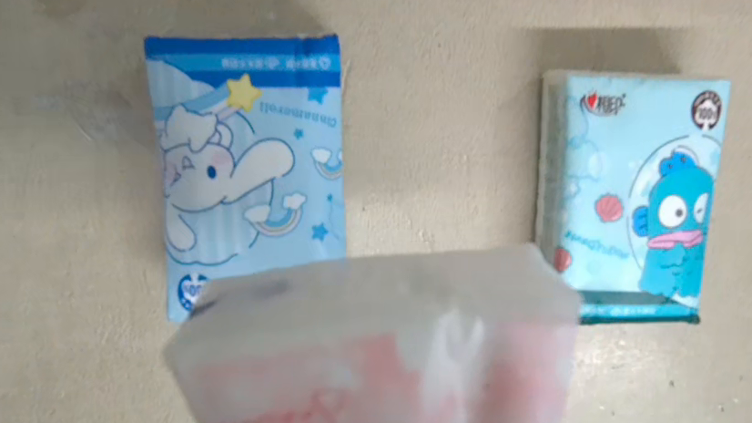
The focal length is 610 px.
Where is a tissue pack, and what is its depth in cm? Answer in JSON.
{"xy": [630, 129], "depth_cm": 18.0}
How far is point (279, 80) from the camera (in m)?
0.162
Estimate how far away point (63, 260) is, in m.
0.188
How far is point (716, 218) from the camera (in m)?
0.219
